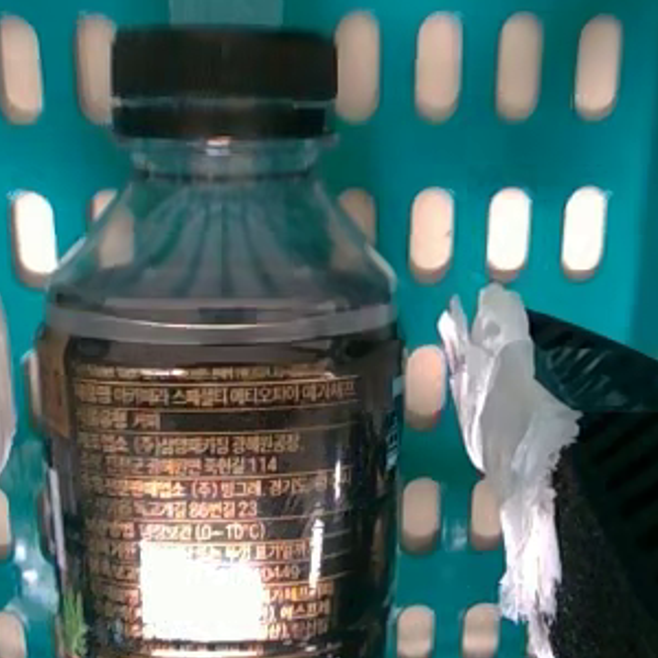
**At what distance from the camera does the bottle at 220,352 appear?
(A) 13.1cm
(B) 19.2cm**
(A)

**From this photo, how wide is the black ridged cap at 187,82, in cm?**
1.7cm

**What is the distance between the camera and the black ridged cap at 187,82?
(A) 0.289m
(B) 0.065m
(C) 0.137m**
(C)

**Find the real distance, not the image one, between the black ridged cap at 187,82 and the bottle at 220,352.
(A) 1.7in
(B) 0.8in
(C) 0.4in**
(A)

